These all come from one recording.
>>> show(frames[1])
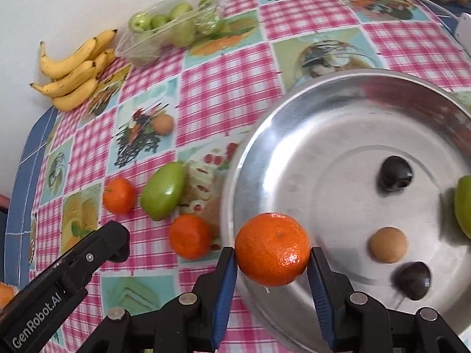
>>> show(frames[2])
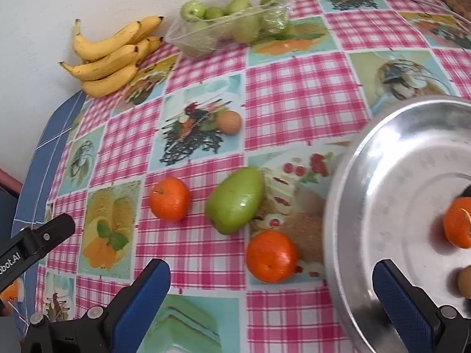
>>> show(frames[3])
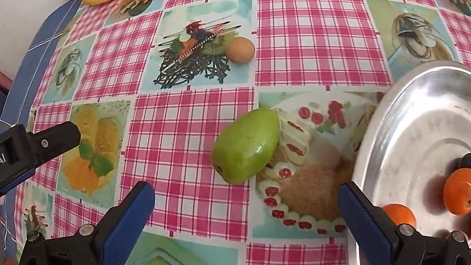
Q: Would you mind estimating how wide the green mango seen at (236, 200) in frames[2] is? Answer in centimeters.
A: My estimate is 3.6 cm.
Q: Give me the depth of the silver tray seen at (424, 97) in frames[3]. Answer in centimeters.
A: Approximately 13.9 cm.
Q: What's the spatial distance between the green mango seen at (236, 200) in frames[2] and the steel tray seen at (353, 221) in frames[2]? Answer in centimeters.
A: 8.6 cm or so.
